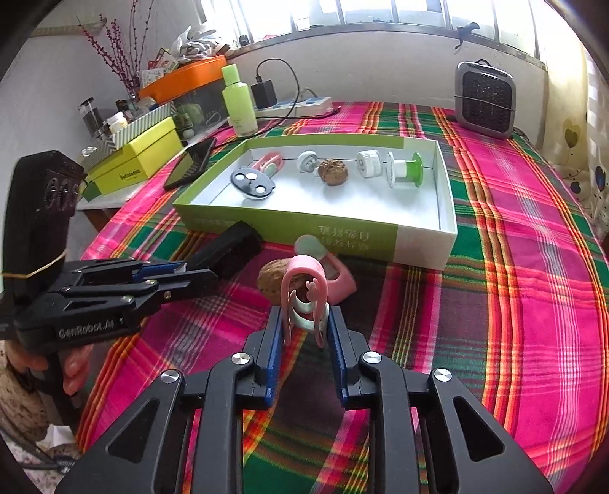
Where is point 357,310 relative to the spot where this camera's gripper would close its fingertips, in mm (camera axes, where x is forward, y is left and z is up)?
(10, -33, 2)

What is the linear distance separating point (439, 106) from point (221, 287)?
2.151 feet

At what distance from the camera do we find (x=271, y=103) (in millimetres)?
471

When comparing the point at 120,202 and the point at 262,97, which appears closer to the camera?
the point at 120,202

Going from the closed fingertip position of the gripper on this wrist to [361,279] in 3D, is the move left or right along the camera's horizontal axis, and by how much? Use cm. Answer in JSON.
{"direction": "right", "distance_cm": 3.8}

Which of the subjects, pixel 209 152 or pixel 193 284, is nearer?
pixel 193 284

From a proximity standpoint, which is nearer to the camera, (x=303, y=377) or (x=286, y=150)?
(x=303, y=377)

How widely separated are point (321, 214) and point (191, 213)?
0.427 ft

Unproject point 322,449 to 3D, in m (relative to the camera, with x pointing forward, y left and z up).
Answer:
(0.088, -0.010, -0.099)

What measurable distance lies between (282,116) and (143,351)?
0.495 metres

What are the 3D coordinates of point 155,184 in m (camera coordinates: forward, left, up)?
(0.370, 0.282, 0.135)

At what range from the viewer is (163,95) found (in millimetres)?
465

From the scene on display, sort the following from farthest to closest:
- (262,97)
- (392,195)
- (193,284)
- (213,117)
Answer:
1. (213,117)
2. (262,97)
3. (392,195)
4. (193,284)

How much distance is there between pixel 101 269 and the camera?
0.425 feet

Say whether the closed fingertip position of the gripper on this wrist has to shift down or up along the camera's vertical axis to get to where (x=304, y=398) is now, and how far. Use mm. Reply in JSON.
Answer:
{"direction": "down", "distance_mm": 41}

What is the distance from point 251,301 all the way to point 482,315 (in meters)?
0.157

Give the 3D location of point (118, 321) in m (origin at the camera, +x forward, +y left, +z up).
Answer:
(0.087, 0.092, -0.033)

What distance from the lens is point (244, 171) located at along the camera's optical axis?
23.5cm

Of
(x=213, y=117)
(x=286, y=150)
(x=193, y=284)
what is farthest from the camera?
(x=213, y=117)

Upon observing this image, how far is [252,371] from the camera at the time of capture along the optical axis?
0.249ft

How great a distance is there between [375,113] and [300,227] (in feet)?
1.231

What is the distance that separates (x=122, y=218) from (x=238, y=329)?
33.8 cm

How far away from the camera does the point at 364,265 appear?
0.159 m

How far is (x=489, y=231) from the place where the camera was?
0.152m

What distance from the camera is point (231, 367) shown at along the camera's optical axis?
0.074 m

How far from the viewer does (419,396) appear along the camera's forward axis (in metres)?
0.063

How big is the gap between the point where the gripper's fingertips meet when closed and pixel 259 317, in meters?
0.036
